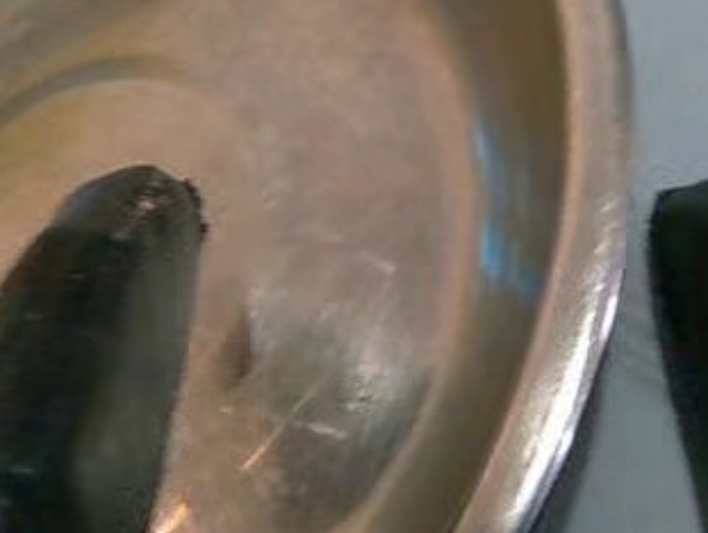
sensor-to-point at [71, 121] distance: 15 cm
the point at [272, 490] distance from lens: 11 cm
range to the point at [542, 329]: 8 cm
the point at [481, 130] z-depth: 12 cm
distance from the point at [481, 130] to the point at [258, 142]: 4 cm
